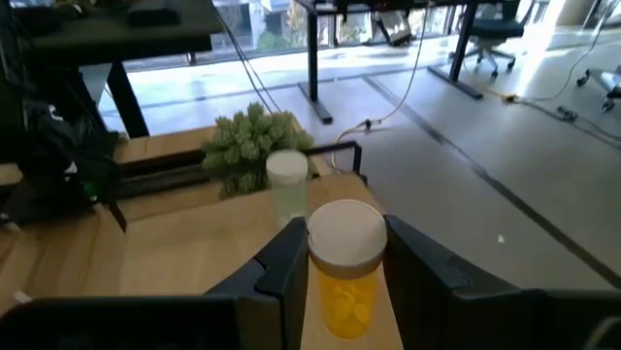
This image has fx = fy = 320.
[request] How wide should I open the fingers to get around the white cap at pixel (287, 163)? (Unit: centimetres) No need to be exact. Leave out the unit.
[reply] 3
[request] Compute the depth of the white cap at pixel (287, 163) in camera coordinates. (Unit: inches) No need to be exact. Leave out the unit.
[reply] 8
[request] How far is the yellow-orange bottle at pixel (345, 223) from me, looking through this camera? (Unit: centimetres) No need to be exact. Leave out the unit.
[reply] 10
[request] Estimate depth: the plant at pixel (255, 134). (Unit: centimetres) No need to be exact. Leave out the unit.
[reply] 39
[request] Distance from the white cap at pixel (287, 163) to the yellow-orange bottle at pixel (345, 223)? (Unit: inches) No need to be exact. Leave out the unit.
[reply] 4
